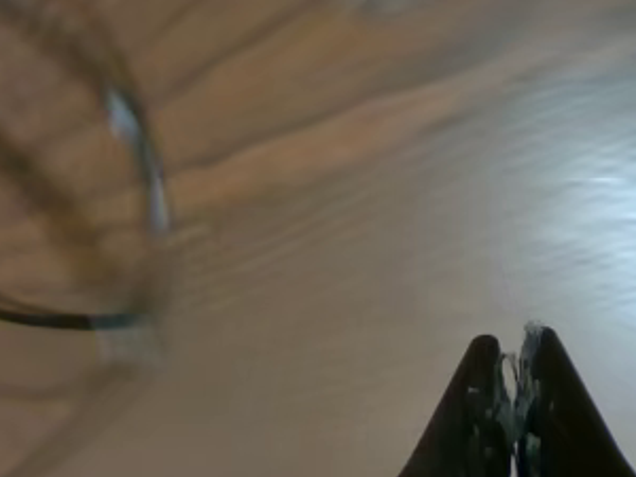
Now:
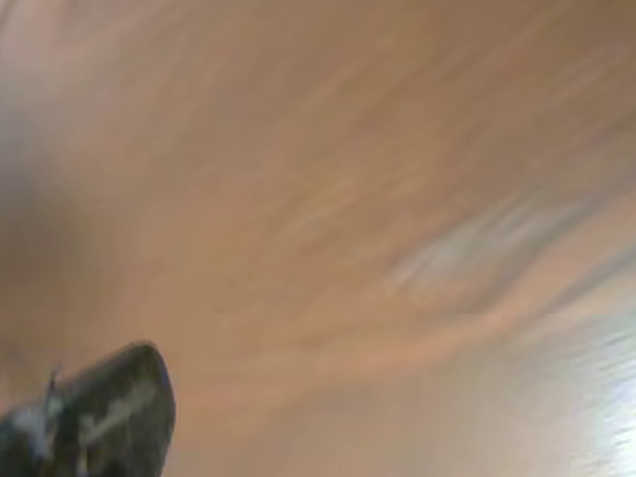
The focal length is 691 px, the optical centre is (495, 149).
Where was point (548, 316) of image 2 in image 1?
[635, 57]
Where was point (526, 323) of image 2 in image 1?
[595, 73]
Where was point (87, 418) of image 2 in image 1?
on the gripper
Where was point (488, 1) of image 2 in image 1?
out of view
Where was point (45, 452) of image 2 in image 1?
on the gripper
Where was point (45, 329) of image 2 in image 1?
out of view
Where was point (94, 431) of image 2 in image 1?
on the gripper
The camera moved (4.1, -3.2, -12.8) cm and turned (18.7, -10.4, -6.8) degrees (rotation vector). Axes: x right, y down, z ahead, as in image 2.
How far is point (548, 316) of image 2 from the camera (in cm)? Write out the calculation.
In image 1: (635, 57)
Lens distortion: small
Corrected for the turn = (635, 57) rotated by (-18.7, 10.4, 6.8) degrees = (773, 313)
Disparity in x = 773 - 548 = 225 px
Pixels from centre = 773 - 495 = 278 px
Depth = (focal length · move right - pixels from centre · move ahead) / disparity = (691 · 4.1 - 278 · (-12.8)) / 225 = (2833.1 - (-3558.4)) / 225 = 6391.5 / 225 = 28.4 cm
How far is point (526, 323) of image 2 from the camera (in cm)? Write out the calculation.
In image 1: (595, 73)
Lens distortion: small
Corrected for the turn = (595, 73) rotated by (-18.7, 10.4, 6.8) degrees = (727, 324)
Disparity in x = 727 - 526 = 201 px
Pixels from centre = 727 - 495 = 232 px
Depth = (focal length · move right - pixels from centre · move ahead) / disparity = (691 · 4.1 - 232 · (-12.8)) / 201 = (2833.1 - (-2969.6)) / 201 = 5802.7 / 201 = 28.9 cm
